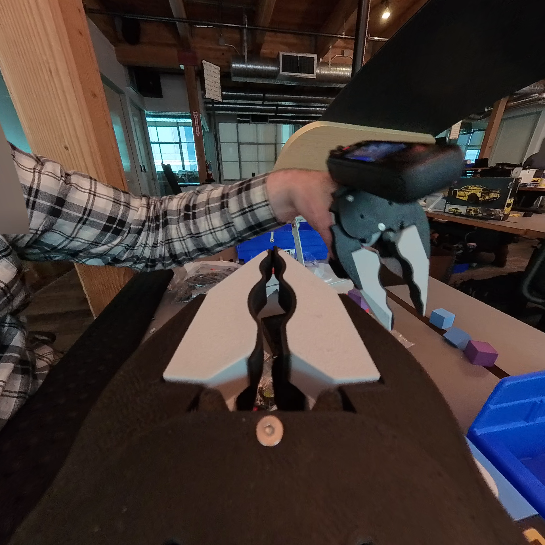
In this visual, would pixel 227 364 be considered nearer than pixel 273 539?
No

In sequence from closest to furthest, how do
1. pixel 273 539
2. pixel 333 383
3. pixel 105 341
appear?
pixel 273 539 → pixel 333 383 → pixel 105 341

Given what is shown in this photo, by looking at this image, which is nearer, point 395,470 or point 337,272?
point 395,470

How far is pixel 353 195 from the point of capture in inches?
8.42

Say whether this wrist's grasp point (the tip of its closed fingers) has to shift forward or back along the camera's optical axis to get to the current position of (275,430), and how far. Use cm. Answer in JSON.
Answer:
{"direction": "back", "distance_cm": 10.0}

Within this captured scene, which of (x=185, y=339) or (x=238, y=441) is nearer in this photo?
(x=238, y=441)

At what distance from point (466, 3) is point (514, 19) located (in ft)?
0.208

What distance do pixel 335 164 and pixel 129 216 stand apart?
320 millimetres

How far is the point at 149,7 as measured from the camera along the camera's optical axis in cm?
353.2

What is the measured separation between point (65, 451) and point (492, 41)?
0.576m

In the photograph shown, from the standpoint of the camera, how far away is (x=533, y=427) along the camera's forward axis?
0.204 metres

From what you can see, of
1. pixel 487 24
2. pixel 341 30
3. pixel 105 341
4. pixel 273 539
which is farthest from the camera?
pixel 341 30

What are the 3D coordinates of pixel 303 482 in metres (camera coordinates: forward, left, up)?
(0.042, -0.006, -0.039)

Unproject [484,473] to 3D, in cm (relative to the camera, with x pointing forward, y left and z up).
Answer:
(16.3, -15.2, -14.3)

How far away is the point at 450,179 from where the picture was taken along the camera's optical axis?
14.0 cm

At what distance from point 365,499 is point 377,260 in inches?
8.60

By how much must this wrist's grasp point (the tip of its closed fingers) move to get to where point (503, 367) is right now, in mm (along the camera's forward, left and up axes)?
(173, -328, -150)

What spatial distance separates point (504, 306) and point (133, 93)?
265.61 inches

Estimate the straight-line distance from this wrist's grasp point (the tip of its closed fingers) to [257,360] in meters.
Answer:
0.090

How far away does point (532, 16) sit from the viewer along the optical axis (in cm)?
20.7

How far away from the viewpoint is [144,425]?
2.10 inches

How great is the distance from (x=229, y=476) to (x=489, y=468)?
9.20 inches

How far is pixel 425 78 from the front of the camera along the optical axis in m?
0.271

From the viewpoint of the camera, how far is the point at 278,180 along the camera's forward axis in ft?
0.940

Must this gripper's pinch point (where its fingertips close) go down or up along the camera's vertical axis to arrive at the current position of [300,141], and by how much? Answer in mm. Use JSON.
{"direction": "up", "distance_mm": 170}

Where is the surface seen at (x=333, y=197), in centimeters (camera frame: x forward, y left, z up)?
(22.2, -6.0, 7.2)

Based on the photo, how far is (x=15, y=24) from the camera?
1.833ft
